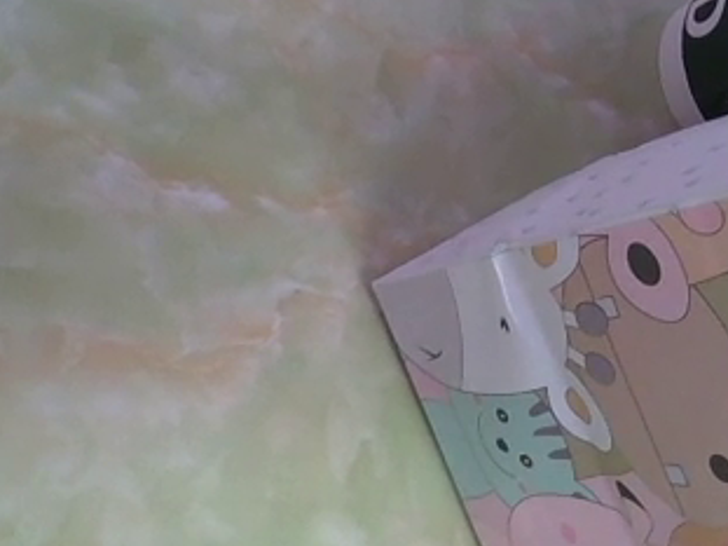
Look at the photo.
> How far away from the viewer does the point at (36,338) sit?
212mm
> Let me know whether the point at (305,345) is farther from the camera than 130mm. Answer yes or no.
yes
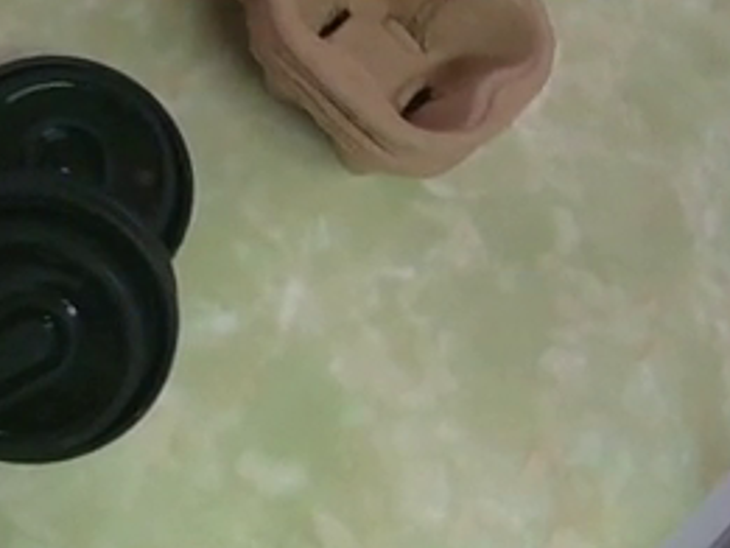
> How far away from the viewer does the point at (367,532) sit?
402mm
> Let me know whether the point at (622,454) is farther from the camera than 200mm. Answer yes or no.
yes
